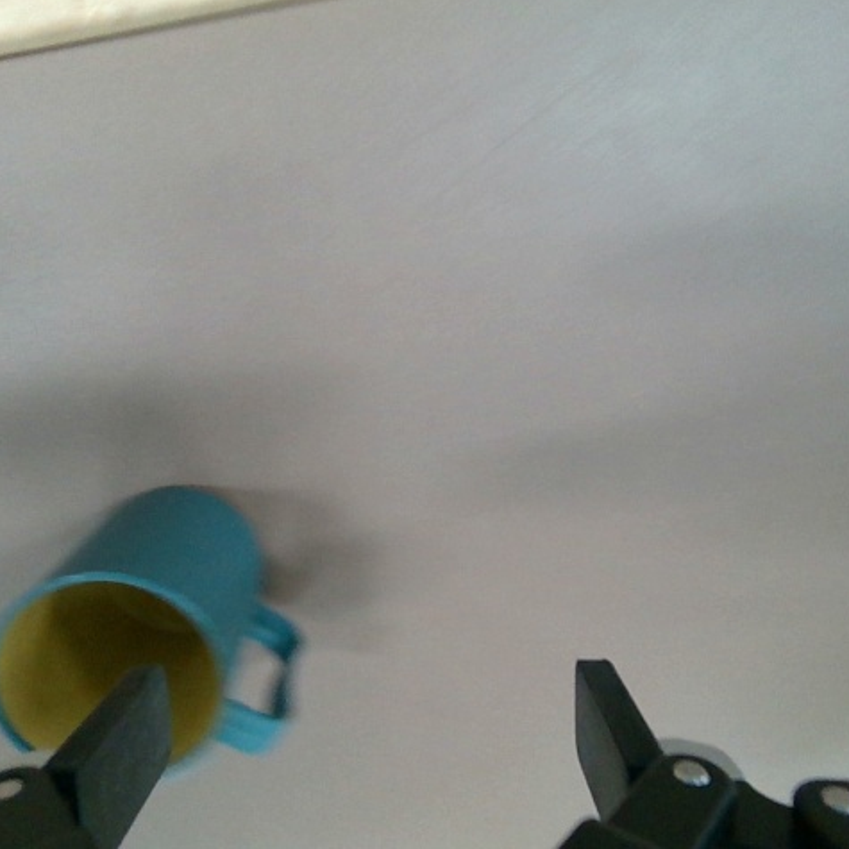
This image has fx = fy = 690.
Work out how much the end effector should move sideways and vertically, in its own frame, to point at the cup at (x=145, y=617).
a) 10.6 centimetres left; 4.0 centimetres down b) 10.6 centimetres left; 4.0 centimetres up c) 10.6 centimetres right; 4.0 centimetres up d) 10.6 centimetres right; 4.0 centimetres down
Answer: a)
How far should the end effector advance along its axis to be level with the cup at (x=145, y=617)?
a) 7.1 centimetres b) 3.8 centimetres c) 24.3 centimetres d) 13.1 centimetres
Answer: d)
